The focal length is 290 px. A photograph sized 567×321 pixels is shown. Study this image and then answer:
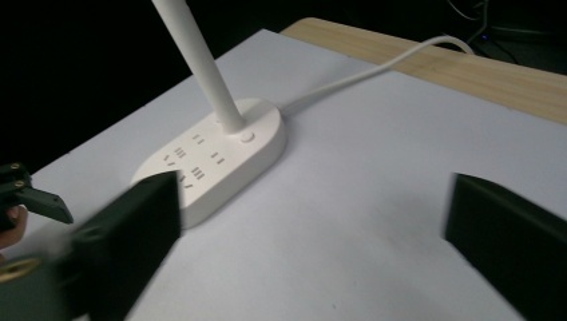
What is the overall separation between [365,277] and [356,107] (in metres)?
0.19

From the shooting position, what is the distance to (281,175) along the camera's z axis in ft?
0.97

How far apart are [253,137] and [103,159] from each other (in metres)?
0.24

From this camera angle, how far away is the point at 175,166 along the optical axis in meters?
0.30

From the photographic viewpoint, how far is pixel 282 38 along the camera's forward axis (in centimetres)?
49.3

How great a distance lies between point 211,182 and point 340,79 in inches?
8.40

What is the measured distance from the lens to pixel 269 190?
0.946ft

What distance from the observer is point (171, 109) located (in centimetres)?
43.8

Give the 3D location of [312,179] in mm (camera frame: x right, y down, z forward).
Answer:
(28, 19, 282)

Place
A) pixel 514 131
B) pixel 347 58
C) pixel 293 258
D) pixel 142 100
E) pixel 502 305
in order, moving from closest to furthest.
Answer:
1. pixel 502 305
2. pixel 293 258
3. pixel 514 131
4. pixel 347 58
5. pixel 142 100

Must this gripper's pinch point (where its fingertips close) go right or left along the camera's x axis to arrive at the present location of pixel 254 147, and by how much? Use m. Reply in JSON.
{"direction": "left", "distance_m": 0.037}

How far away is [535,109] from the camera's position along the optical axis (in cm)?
27.3

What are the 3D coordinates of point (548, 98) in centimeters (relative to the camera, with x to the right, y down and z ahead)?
(26.0, -6.1, 28.2)

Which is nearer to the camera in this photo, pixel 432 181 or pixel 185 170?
pixel 432 181

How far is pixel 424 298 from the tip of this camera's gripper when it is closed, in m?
0.15

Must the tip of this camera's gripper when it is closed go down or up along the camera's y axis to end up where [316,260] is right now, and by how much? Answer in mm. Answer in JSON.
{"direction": "down", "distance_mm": 73}

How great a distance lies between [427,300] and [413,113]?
18.6 cm

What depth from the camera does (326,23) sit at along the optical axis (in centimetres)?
53.4

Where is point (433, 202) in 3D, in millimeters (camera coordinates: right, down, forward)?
(122, 34, 235)

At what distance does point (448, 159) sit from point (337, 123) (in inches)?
4.58

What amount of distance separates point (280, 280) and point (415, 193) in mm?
133

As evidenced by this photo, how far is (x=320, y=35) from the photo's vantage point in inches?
19.86

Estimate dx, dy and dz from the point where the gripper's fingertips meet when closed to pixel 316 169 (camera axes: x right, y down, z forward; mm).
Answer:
(24, 2, 178)

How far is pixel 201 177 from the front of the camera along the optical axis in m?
0.28

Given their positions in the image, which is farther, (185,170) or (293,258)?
(185,170)

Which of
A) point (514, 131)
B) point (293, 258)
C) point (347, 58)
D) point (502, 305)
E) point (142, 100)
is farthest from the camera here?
point (142, 100)

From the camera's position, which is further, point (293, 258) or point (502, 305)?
point (293, 258)
